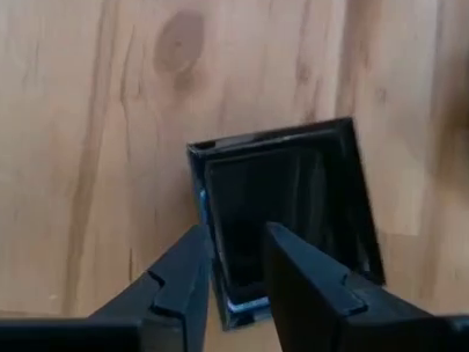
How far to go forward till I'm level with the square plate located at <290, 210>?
2.5 centimetres from the fingertips.
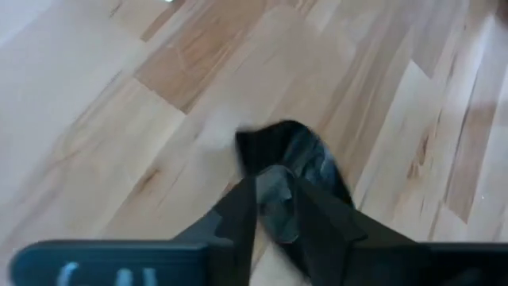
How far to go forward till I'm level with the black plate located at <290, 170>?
3.2 centimetres from the fingertips.
